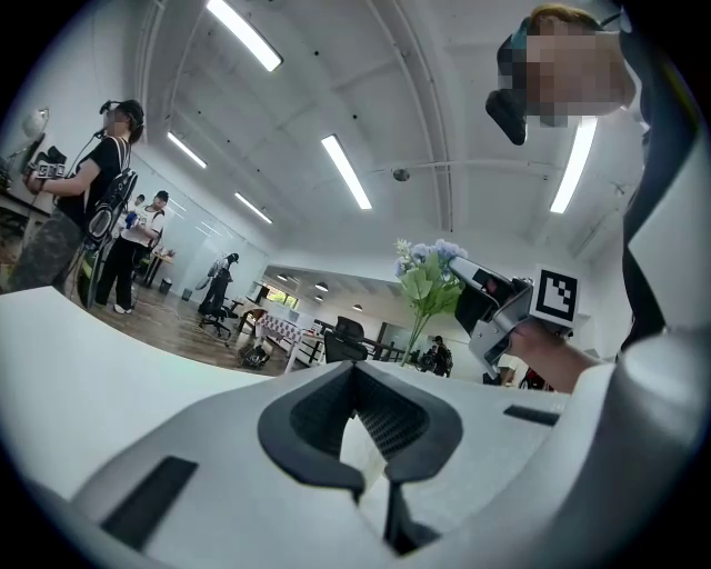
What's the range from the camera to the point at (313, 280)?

Somewhere near 229.9 inches.

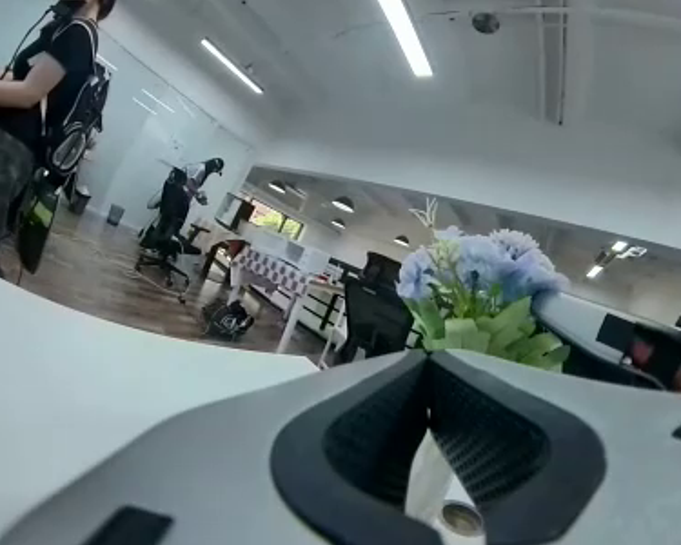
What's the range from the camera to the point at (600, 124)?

Somewhere near 76.4 inches.

